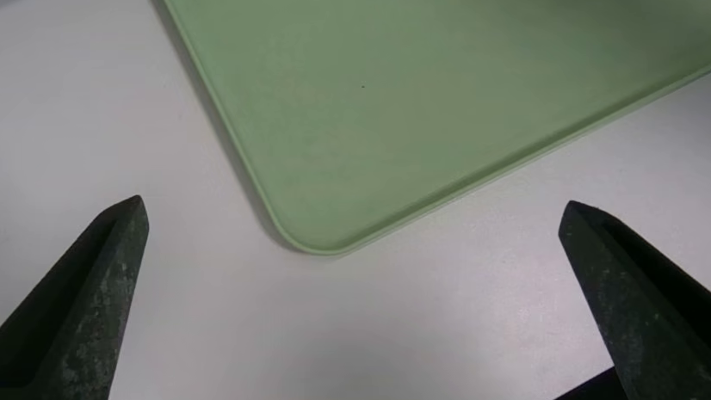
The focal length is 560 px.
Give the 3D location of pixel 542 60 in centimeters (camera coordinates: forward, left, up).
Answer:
(37.6, -12.0, 9.0)

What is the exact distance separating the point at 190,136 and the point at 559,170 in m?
0.234

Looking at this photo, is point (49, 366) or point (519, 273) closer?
point (49, 366)

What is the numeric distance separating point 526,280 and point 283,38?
0.215 m

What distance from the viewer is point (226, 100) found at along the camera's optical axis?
1.110ft

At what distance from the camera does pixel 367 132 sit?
35.0 cm

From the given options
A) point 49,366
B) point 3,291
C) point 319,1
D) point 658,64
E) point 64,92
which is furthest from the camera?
point 658,64

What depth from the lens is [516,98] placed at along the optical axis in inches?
14.55

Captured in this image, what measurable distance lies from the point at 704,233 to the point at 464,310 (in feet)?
0.563

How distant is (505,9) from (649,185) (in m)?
0.148

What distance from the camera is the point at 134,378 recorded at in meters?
0.309

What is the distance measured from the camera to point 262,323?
1.069ft

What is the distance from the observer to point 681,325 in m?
0.089

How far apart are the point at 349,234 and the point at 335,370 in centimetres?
8.3

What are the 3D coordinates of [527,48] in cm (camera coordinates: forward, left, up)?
(37.5, -11.0, 9.7)

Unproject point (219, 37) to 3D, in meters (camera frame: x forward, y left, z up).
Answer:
(0.343, 0.084, 0.100)

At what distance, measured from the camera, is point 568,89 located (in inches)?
14.82

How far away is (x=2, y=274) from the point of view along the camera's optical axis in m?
0.304

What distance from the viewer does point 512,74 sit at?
14.62 inches

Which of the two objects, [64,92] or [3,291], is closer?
[3,291]

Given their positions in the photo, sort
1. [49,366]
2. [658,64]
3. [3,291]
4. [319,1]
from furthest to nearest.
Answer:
[658,64] > [319,1] > [3,291] > [49,366]

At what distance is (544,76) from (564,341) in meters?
0.170

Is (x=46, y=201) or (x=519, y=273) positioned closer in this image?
(x=46, y=201)
